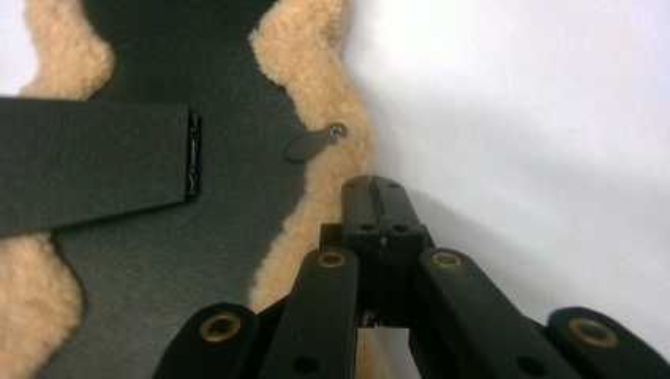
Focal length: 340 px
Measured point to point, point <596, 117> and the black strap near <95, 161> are 7.6 inches apart.
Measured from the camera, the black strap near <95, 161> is 4.8 inches away.
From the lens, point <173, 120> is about 4.9 inches away.
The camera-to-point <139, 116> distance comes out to 5.0 inches.
